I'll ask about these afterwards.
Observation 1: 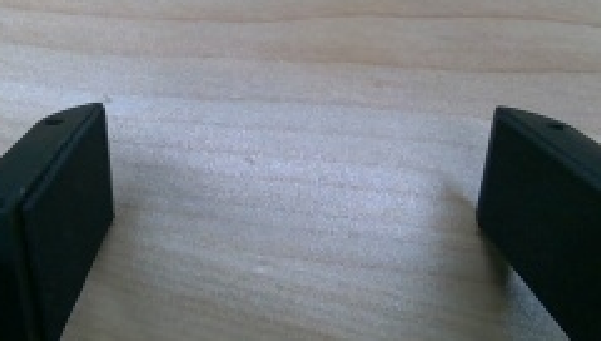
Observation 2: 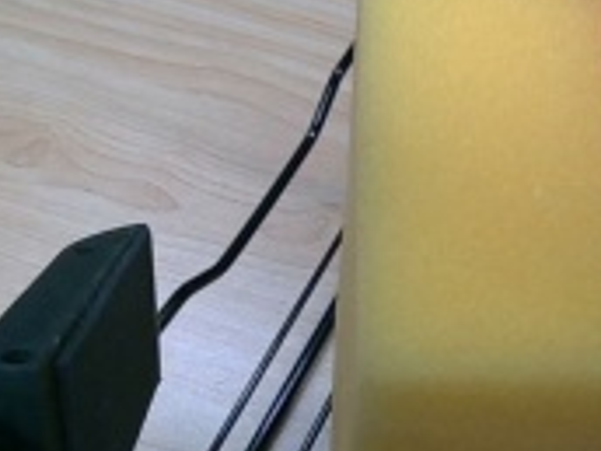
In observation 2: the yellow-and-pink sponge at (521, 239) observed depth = 59 millimetres
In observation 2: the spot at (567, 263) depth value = 57 millimetres
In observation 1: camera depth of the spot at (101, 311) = 97 millimetres
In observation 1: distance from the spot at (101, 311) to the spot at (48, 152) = 38 millimetres
